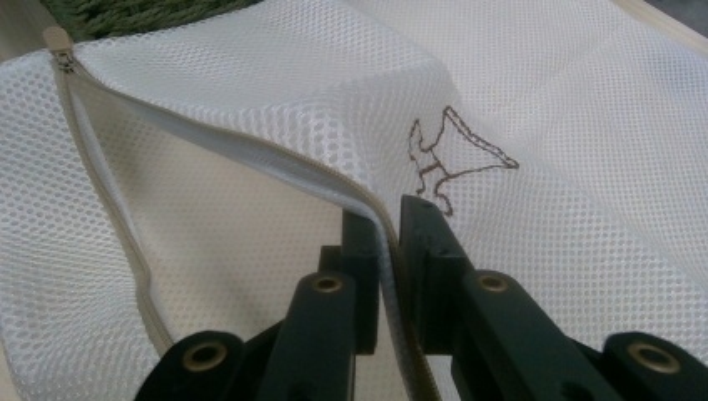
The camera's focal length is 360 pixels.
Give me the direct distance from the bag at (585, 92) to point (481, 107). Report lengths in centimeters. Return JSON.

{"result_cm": 8.8}

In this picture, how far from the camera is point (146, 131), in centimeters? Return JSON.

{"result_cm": 18.8}

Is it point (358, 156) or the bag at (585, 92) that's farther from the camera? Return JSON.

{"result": "bag at (585, 92)"}

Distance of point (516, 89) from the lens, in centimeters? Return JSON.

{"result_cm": 26.2}

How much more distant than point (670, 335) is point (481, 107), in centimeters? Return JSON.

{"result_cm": 7.3}

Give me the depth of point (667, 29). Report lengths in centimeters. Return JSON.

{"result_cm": 31.1}

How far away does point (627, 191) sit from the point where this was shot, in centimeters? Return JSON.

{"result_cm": 23.3}

